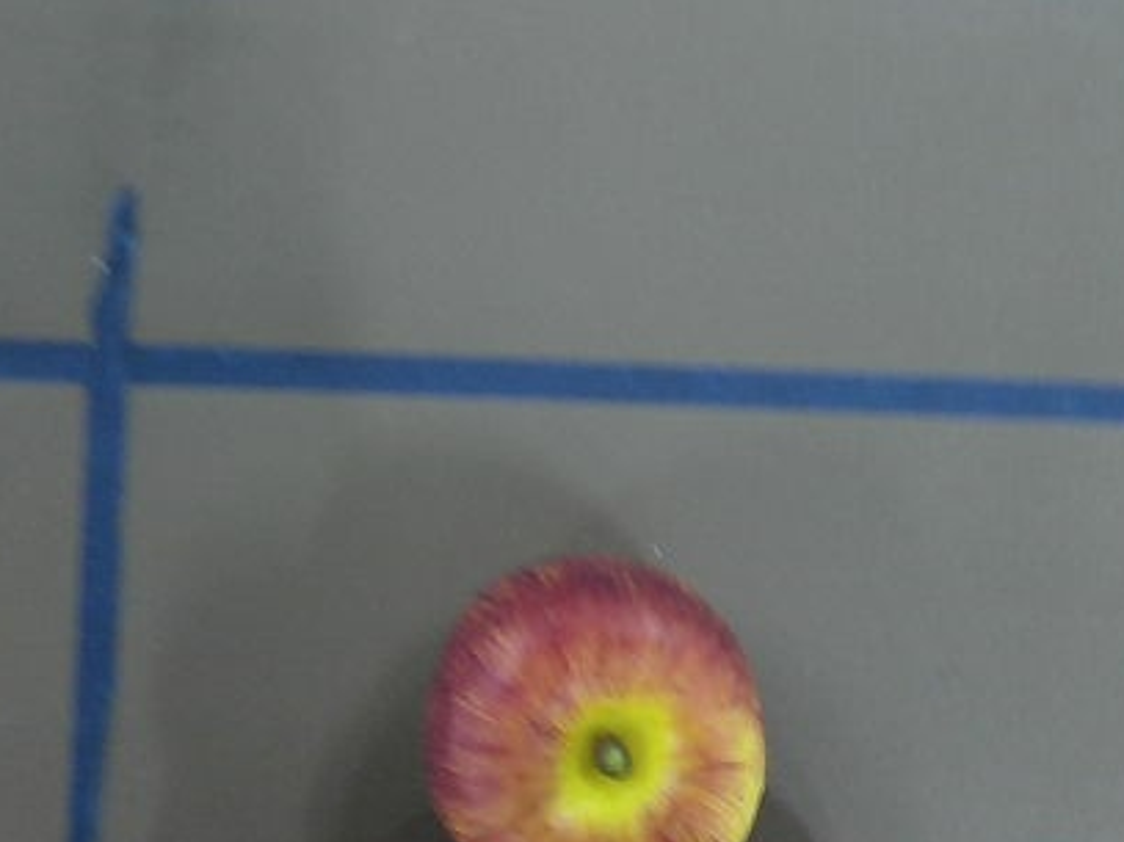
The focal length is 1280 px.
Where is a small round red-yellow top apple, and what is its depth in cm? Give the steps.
Pixel: (592, 699)
Opposite edges: (429, 744), (754, 695)
Size in pixels = √((754 - 429)² + (744 - 695)²) = 329 px
Actual size ≈ 6.4 cm
Depth = focal length × actual size / size in pixels = 1280 × 6.4 / 329 = 24.9 cm
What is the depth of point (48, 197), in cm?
29.8
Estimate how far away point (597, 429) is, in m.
0.307
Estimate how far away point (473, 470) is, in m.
0.303
